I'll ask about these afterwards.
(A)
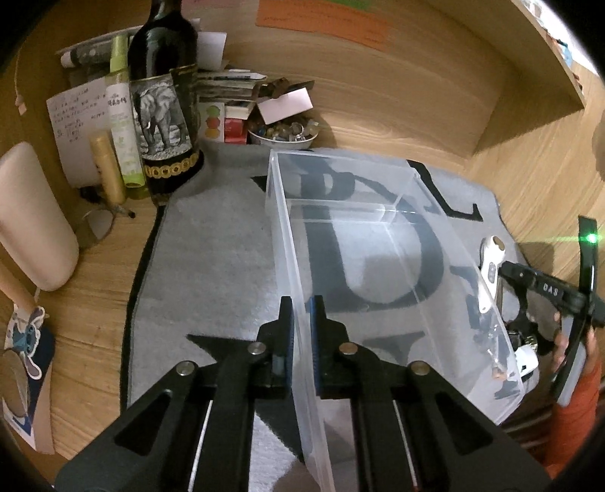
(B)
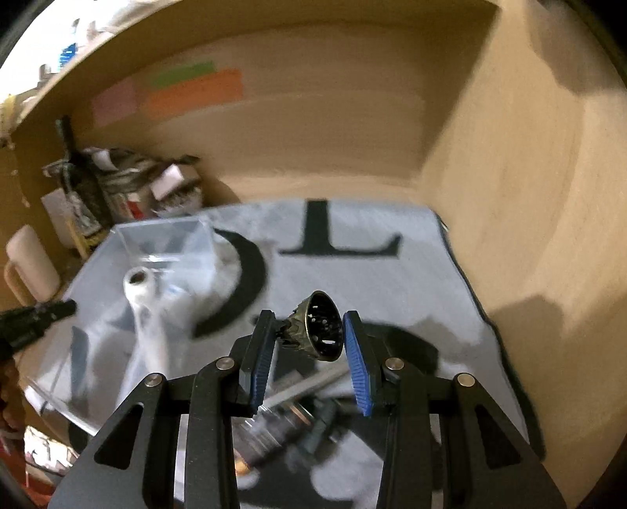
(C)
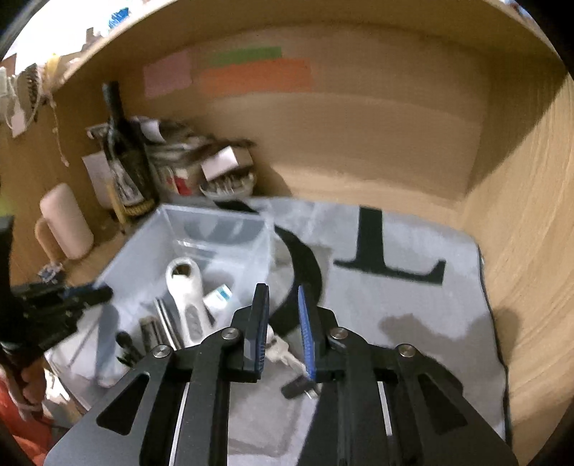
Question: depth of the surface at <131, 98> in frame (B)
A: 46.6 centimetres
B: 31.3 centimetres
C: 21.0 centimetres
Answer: B

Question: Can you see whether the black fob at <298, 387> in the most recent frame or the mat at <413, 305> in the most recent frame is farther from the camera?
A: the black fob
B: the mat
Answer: B

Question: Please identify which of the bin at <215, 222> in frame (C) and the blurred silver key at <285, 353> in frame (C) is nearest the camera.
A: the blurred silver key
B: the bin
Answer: A

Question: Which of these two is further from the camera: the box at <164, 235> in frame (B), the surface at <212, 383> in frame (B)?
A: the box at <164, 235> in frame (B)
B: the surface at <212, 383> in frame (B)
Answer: A

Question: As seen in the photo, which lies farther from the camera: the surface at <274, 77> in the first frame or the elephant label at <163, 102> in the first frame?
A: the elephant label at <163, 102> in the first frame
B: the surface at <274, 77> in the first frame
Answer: B

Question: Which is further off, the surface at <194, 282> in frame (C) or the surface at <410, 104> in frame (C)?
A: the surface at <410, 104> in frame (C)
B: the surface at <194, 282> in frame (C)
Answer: A

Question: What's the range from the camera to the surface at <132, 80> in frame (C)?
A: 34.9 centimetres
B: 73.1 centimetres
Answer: A

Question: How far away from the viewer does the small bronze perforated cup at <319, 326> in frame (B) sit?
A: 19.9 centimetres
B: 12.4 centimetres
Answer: B

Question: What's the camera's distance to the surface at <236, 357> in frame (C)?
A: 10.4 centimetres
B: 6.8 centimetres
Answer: B

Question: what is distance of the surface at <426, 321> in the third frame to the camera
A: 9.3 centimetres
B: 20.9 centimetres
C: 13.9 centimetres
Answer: B

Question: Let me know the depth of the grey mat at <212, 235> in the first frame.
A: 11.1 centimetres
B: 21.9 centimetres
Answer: B

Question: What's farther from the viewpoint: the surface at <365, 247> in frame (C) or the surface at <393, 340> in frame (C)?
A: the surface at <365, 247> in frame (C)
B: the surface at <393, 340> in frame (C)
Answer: A

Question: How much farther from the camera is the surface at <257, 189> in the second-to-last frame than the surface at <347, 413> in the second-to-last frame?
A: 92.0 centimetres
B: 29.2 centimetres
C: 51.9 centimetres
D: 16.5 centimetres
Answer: B

